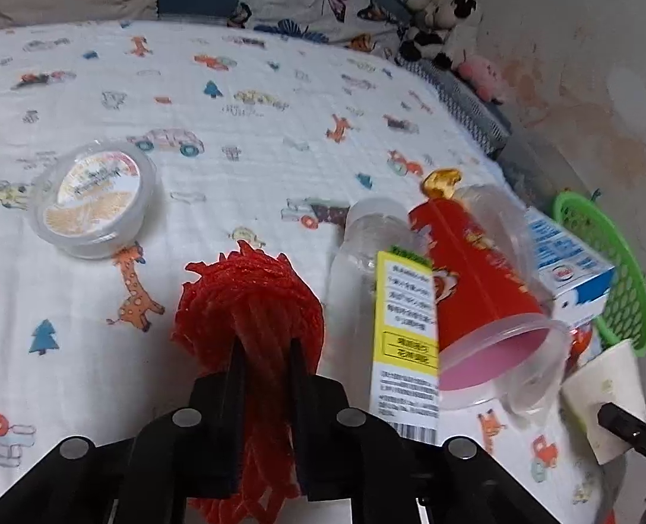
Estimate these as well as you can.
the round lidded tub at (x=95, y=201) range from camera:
5.8in
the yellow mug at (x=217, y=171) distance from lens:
not in frame
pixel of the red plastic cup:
(x=484, y=287)
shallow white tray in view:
no
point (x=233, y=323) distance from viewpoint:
4.5in
